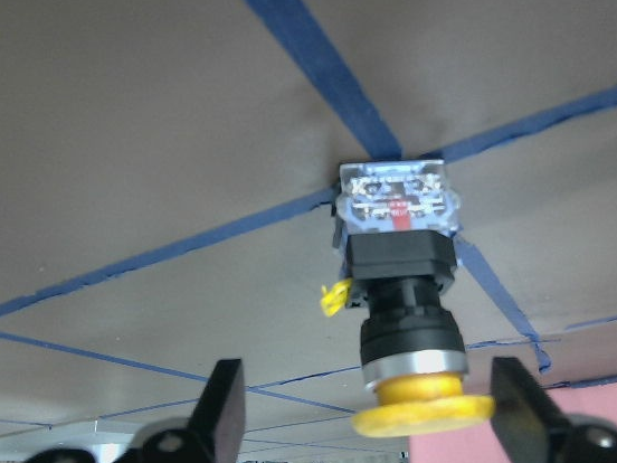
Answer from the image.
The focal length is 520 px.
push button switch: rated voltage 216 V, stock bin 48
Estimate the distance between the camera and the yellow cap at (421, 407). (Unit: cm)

About 12.2 centimeters.

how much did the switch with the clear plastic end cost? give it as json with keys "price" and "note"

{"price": null, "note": "can't tell the price from a photo"}

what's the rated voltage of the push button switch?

the push button switch is rated at 216 V.

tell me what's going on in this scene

a push button switch with a yellow top, a black body and a clear block at its other end is seen close up near dark gripper fingers. behind it is a grayish surface crossed by strips of blue tape, with a pink area at the lower right.

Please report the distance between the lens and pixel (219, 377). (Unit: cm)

About 14.1 centimeters.

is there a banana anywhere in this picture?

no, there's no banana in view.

